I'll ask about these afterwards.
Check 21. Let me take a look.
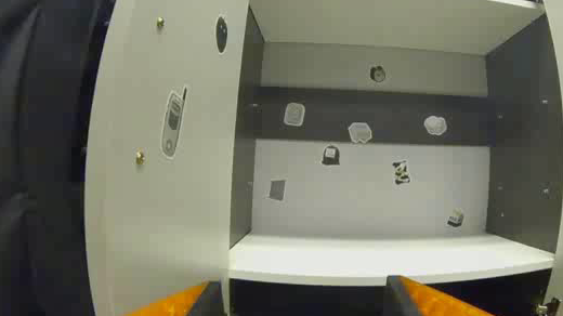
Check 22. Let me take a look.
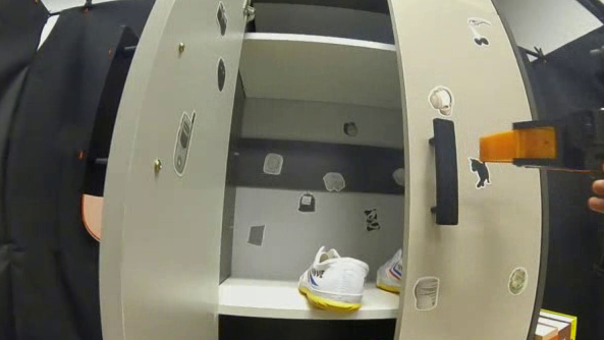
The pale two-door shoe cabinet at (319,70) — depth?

0.549 m

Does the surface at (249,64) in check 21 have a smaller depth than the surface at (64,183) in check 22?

Yes

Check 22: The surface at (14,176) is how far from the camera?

0.670 m

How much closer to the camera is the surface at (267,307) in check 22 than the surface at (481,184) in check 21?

0.260 m

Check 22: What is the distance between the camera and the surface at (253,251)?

0.616 m

